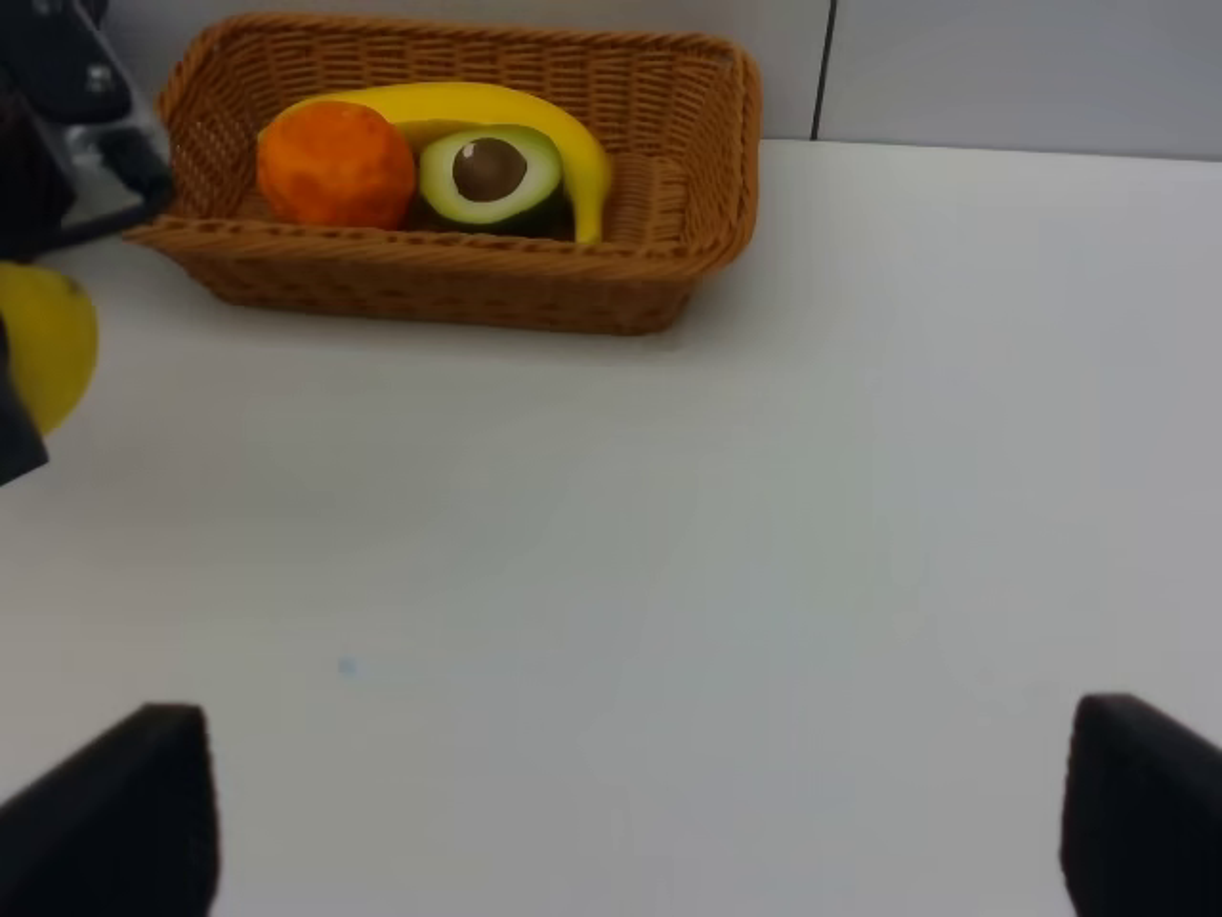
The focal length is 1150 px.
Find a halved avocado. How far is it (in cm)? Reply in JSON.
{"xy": [489, 180], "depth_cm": 55.6}
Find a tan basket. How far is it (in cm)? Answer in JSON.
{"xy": [669, 100], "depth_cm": 63.3}
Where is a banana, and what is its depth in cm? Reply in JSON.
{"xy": [426, 113], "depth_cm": 60.1}
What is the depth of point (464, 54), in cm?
62.7
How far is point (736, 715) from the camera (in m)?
0.420
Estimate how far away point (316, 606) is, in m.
0.453
